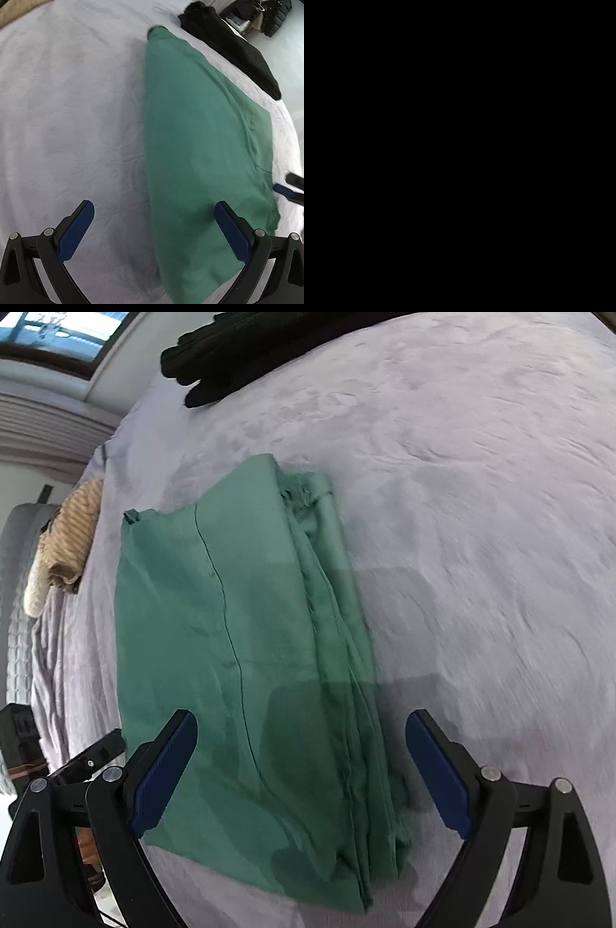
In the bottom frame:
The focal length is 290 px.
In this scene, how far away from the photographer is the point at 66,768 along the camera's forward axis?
142mm

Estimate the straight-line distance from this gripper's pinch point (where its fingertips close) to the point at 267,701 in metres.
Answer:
0.022

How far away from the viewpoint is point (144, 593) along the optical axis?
0.745ft

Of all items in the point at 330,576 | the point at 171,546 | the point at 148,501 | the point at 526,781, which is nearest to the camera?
the point at 526,781

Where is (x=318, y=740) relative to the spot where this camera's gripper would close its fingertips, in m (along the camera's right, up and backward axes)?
(0.007, -0.014, -0.001)

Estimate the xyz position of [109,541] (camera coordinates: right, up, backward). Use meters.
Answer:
(-0.391, 0.161, -0.468)

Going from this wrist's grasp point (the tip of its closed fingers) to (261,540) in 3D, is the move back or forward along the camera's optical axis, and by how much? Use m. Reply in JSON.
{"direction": "forward", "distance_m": 0.031}

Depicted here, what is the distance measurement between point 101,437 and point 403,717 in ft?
7.177

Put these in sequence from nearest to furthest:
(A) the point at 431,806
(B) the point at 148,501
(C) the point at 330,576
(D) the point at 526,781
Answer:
(D) the point at 526,781 → (A) the point at 431,806 → (C) the point at 330,576 → (B) the point at 148,501

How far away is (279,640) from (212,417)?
335 millimetres

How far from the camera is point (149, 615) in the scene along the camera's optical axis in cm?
22.1

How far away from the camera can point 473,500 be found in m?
0.118

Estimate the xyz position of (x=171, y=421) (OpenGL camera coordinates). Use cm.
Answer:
(-25.5, 38.3, -41.7)

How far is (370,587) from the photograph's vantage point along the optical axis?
0.150 meters

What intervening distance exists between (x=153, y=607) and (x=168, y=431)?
0.397 metres

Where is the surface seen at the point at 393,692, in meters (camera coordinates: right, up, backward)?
(0.041, -0.035, -0.135)

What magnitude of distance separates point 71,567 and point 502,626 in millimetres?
1010

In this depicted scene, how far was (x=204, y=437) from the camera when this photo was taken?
0.971ft

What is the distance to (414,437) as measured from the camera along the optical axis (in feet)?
0.457

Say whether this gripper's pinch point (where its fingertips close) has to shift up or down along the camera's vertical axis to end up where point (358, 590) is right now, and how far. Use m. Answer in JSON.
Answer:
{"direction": "up", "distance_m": 0.058}

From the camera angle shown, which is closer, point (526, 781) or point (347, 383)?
point (526, 781)

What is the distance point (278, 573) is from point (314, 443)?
11.2 centimetres

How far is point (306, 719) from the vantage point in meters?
0.132

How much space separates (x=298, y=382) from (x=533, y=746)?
0.320 metres

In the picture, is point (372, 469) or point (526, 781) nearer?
point (526, 781)

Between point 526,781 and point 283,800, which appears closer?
point 526,781

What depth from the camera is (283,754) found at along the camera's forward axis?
13.2cm
